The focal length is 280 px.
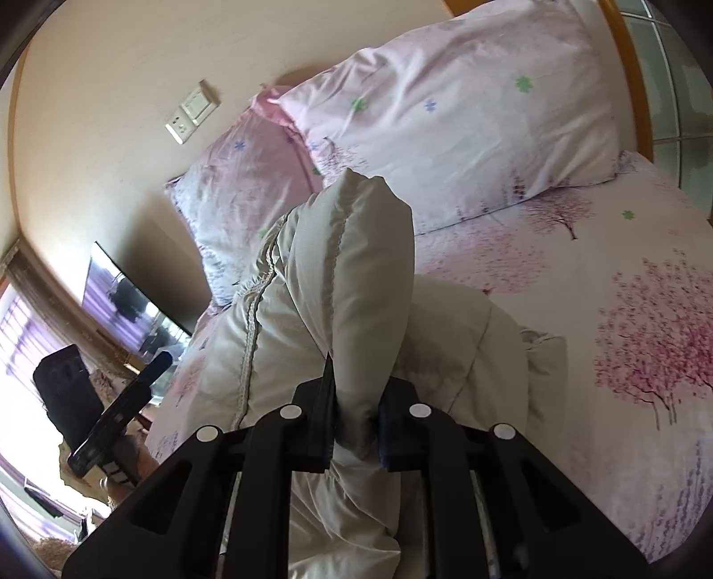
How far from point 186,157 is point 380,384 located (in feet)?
2.667

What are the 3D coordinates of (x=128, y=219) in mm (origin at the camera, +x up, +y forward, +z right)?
(282, 799, -899)

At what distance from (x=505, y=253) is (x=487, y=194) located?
0.099m

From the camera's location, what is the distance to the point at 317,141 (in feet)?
1.517

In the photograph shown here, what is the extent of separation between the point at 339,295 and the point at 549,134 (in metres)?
0.398

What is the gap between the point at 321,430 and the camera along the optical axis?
0.242 feet

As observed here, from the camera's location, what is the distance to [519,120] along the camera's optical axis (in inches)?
11.30

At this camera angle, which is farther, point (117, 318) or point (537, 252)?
point (117, 318)

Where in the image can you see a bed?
[624, 248]

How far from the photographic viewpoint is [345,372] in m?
0.095

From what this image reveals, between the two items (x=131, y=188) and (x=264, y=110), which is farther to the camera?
(x=131, y=188)

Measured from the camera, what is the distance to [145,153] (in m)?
0.594

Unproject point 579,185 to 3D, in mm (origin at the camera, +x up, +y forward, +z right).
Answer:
(173, 317, 373)

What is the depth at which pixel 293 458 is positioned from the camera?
0.213 feet

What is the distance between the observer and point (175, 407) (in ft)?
1.744

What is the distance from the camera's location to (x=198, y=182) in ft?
1.874

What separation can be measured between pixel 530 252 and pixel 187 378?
0.763 metres

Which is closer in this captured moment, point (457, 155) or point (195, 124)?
point (457, 155)
